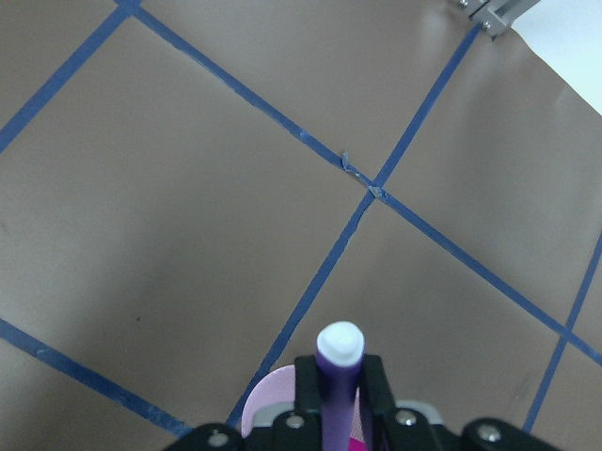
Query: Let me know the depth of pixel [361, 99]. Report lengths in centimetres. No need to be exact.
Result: 39
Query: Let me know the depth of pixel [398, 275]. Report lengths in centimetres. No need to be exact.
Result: 38
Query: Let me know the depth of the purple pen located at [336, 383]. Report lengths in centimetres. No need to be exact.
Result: 14
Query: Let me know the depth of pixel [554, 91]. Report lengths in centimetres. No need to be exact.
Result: 46
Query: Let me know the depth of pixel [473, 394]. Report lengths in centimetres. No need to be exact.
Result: 39
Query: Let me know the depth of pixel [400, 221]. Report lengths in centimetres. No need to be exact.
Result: 39
